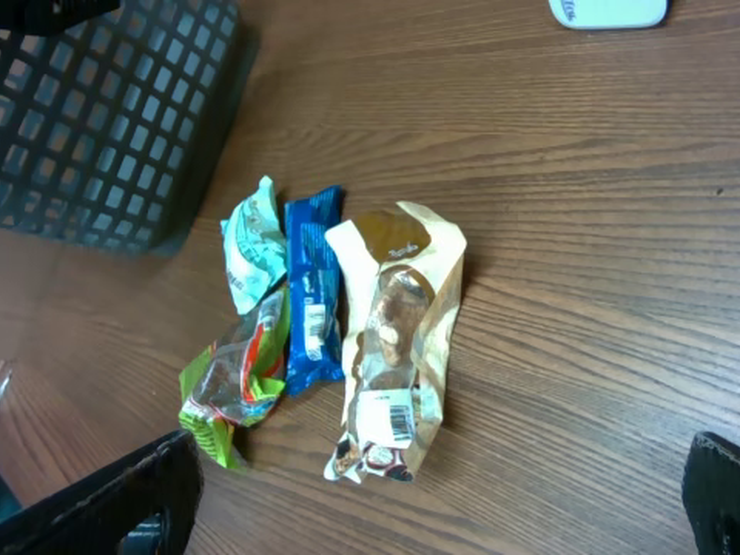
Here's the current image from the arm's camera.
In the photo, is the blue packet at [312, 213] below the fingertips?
No.
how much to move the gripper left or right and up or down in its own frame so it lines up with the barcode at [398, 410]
The alignment correction needed for the barcode at [398, 410] in the gripper's own frame is 1.1 in left and 5.9 in down.
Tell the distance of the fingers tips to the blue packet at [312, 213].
About 15.6 in from the blue packet at [312, 213].
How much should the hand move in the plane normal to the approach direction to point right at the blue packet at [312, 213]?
It's 4.7 in left and 2.7 in down in the gripper's frame.
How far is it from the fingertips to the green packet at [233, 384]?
Approximately 14.7 in.
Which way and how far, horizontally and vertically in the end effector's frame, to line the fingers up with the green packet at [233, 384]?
Go 6.9 in left and 7.4 in down.
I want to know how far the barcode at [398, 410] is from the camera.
Depth: 13.1 in.
